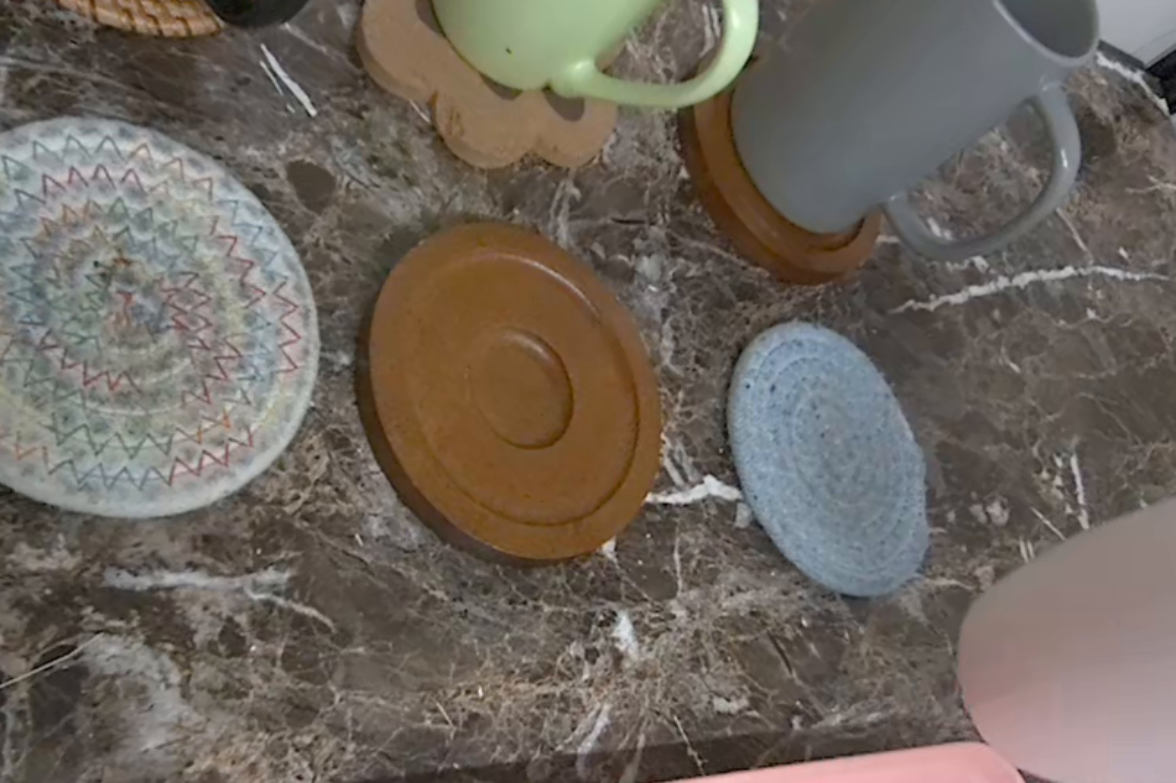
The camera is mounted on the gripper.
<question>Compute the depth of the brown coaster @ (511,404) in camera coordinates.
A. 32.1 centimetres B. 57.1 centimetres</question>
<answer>A</answer>
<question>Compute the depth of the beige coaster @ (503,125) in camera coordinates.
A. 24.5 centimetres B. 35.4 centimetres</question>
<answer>B</answer>
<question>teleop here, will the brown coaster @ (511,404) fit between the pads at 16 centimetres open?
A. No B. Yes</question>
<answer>B</answer>
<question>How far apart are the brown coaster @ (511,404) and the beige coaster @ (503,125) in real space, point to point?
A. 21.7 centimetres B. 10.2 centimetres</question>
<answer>B</answer>
